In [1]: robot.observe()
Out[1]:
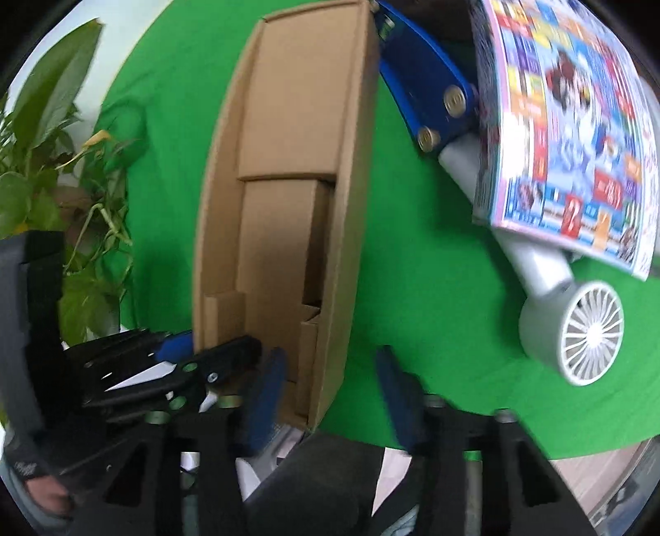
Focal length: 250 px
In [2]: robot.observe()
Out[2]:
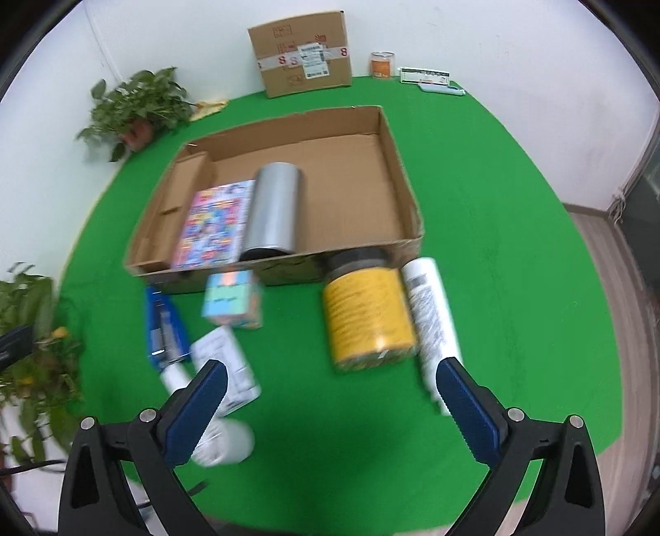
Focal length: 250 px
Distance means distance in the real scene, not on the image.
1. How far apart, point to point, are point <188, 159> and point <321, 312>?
0.430 metres
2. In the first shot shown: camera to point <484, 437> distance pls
0.062 metres
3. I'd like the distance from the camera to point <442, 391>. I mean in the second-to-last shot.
0.159 metres
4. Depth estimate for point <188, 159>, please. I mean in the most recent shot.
0.430 metres
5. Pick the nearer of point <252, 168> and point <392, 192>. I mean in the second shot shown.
Point <392, 192>
